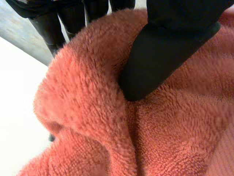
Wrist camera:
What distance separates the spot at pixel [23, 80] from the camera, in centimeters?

Around 51.9 cm

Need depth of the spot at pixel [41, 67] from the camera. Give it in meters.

Around 0.527 m

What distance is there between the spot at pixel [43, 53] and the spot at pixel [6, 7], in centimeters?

Around 19.1 cm

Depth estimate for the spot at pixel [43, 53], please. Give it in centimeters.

Around 52.2 cm

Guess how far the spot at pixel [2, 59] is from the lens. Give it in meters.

Around 0.499 m

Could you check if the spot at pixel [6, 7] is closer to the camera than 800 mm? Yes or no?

Yes

